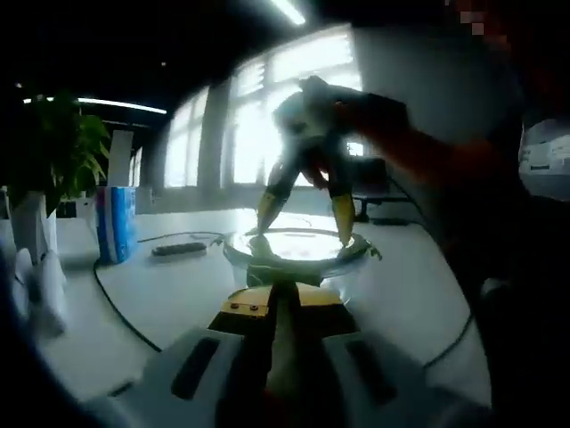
How far into the scene is the spot at (394, 101), counting from the camera in feet? Number only. 3.4
How far from the camera would you say the spot at (273, 236) is in feet? Number only. 0.8
The spot at (341, 78) and the spot at (219, 198): which is further from the camera? spot at (219, 198)
Could you check if the spot at (329, 277) is closer to the camera than 0.3 feet? (Y/N) N
Now find how far the spot at (158, 160) is from the spot at (329, 277). Report lengths in feet. Number only. 16.1
In this picture, how far from the camera is the spot at (158, 160) in feet? Number only. 12.0
Estimate how far the spot at (273, 236) lies from the spot at (219, 198) in the physical scene. Report lengths in feet. Number only. 7.8
Is it more than 4 feet from the camera to the spot at (293, 209)? (Y/N) Y
